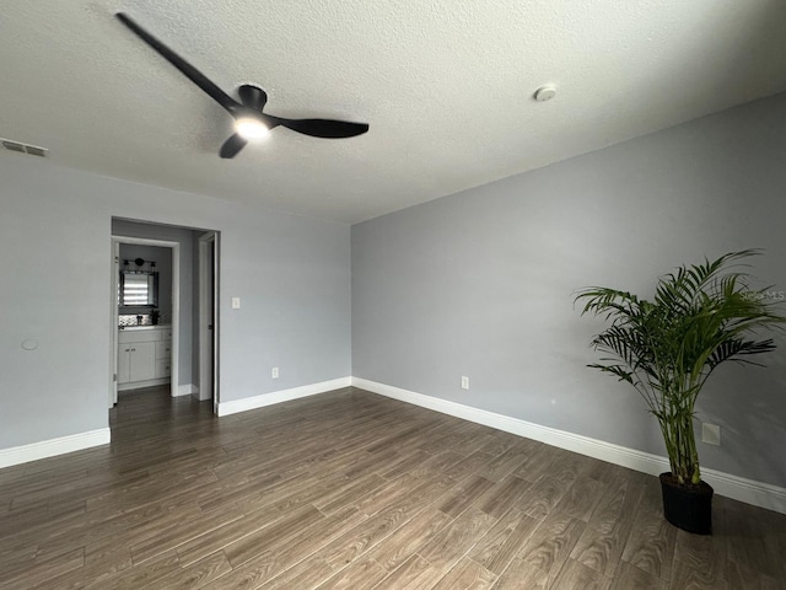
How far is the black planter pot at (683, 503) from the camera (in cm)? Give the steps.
Endpoints: (701, 480), (701, 535)
Actual size ≈ 29.9 cm
Size in the image = 535 - 480 = 55 px
Focal length ≈ 320 px
Depth = focal length * actual size / size in the image = 320 * 29.9 / 55 = 174.0 cm
